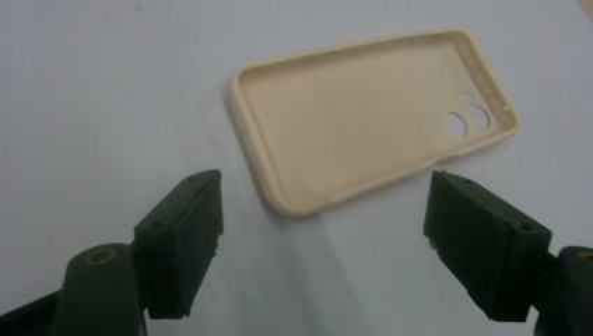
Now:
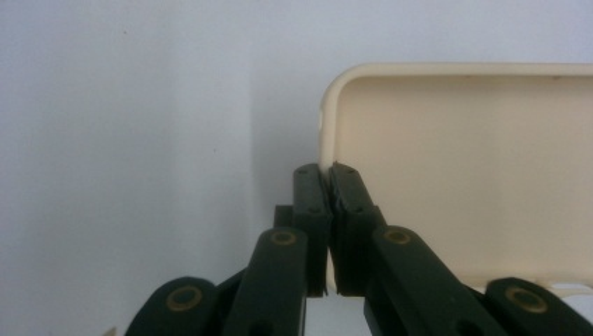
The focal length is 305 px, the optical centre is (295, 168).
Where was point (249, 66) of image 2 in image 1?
[153, 74]
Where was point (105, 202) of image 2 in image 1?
[34, 251]
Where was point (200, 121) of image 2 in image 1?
[119, 137]
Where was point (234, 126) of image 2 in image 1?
[156, 132]
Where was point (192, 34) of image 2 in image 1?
[85, 62]
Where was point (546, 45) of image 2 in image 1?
out of view
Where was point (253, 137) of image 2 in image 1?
[180, 136]
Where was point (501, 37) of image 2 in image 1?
out of view
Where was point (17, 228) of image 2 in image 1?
out of view
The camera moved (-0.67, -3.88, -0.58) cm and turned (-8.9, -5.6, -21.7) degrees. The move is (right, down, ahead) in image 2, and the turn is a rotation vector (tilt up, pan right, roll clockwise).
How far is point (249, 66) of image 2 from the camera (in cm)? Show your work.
In image 1: (153, 74)
Lens distortion: small
Corrected for the turn = (153, 74) rotated by (8.9, 5.6, 21.7) degrees = (233, -19)
Shift in y = -19 - 66 = -85 px
Pixels from centre = -19 - 168 = -187 px
Depth = (focal length × move down - pixels from centre × move ahead) / shift = (305 × (-3.88) - (-187) × (-0.58)) / (-85) = (-1183.4 - 108.46) / (-85) = -1291.86 / (-85) = 15.2 cm
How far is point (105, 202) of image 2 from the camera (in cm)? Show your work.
In image 1: (34, 251)
Lens distortion: small
Corrected for the turn = (34, 251) rotated by (8.9, 5.6, 21.7) degrees = (80, 111)
Shift in y = 111 - 202 = -91 px
Pixels from centre = 111 - 168 = -57 px
Depth = (focal length × move down - pixels from centre × move ahead) / shift = (305 × (-3.88) - (-57) × (-0.58)) / (-91) = (-1183.4 - 33.06) / (-91) = -1216.46 / (-91) = 13.4 cm
